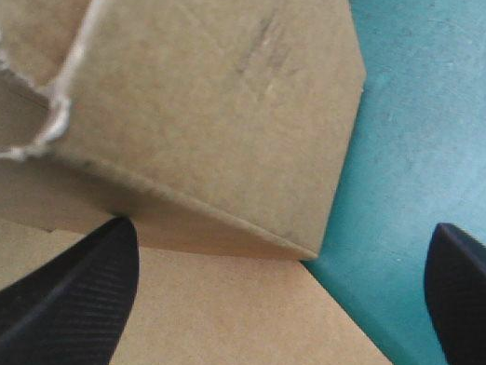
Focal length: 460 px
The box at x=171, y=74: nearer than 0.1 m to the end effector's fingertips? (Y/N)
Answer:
Y
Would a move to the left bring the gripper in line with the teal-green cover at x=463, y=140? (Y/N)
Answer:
N
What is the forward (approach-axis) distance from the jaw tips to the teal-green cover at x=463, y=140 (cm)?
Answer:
11.6 cm.
